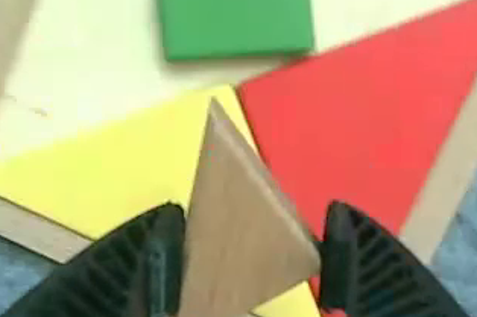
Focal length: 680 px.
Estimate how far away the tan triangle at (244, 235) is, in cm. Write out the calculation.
True size ≈ 2.2 cm
Edges: (185, 226), (316, 248)
Size in the image = √((316 - 185)² + (248 - 226)²) = 133 px
Distance from the camera = focal length · true size / size in the image = 680 · 2.2 / 133 = 11.2 cm
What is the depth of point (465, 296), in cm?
17.2
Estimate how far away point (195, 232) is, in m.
0.113
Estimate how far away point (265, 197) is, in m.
0.110
